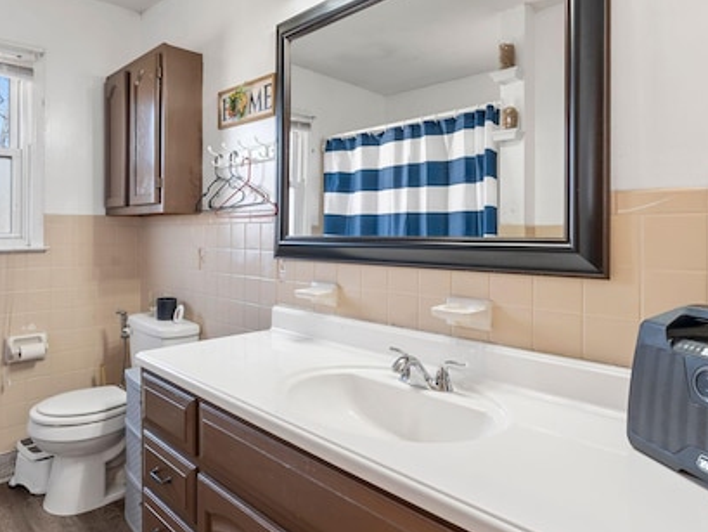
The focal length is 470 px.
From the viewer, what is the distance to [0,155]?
2.28m

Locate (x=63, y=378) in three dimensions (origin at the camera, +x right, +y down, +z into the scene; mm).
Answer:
(-1594, 612, 2481)

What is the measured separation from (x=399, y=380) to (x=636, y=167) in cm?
74

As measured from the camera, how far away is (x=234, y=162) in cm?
205

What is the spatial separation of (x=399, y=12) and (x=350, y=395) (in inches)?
45.2

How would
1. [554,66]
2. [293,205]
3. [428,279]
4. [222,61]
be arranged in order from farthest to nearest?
[222,61], [293,205], [428,279], [554,66]

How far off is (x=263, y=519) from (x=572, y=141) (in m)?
1.08

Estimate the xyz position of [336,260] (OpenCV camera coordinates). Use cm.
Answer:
(-7, -2, 164)

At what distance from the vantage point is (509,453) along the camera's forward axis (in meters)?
0.87

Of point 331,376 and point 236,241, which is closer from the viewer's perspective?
point 331,376

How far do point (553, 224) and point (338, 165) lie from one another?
2.47 feet

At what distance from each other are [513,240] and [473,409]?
0.43 metres

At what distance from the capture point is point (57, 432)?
1.92 metres

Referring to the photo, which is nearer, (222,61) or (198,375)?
(198,375)

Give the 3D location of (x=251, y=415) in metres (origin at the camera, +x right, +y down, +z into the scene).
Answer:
(-0.23, 0.33, 1.04)

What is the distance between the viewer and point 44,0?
2325mm

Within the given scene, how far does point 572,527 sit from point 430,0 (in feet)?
4.32

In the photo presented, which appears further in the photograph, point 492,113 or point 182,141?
point 182,141

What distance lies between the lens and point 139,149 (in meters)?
2.27

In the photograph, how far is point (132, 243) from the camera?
2.73 meters

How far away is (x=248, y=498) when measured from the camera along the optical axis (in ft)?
3.55

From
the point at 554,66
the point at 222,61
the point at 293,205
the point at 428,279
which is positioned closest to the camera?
the point at 554,66

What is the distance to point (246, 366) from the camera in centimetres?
135
